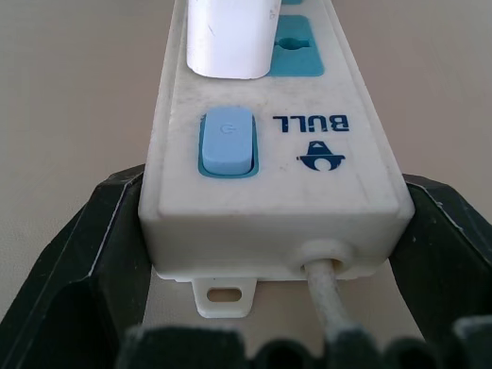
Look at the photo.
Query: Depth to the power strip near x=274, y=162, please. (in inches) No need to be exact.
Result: 3
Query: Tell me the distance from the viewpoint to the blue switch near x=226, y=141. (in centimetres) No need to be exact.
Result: 8
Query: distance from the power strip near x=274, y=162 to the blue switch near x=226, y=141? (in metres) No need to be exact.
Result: 0.01
